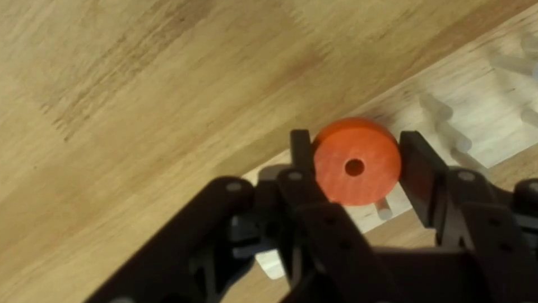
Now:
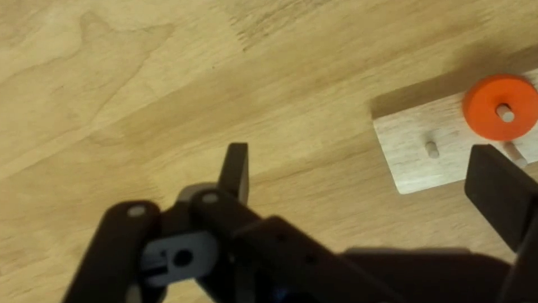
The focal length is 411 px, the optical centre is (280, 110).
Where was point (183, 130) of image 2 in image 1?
[17, 251]
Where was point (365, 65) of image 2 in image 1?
[208, 131]
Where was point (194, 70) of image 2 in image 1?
[14, 175]
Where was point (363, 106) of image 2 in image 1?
hidden
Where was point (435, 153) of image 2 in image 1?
hidden
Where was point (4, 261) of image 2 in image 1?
out of view
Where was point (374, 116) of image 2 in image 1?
hidden
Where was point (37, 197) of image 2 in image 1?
out of view
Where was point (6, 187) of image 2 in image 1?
out of view
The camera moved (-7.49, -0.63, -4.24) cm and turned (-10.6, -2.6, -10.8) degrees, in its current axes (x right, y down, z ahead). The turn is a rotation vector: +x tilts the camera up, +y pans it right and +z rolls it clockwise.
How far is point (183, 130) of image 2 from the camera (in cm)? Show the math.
In image 1: (17, 251)
Lens distortion: small
With the camera's turn undone = (17, 251) rotated by (10.6, 2.6, 10.8) degrees = (37, 122)
Disparity in x = 37 - 183 = -146 px
Pixels from centre = 37 - 280 = -243 px
Depth = (focal length × move right - pixels from centre × move ahead) / disparity = (411 × (-7.49) - (-243) × (-4.24)) / (-146) = (-3078.39 - 1030.32) / (-146) = -4108.71 / (-146) = 28.1 cm
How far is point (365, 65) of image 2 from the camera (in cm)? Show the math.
In image 1: (208, 131)
Lens distortion: small
With the camera's turn undone = (208, 131) rotated by (10.6, 2.6, 10.8) degrees = (231, 43)
Disparity in x = 231 - 365 = -134 px
Pixels from centre = 231 - 280 = -49 px
Depth = (focal length × move right - pixels from centre × move ahead) / disparity = (411 × (-7.49) - (-49) × (-4.24)) / (-134) = (-3078.39 - 207.76) / (-134) = -3286.15 / (-134) = 24.5 cm
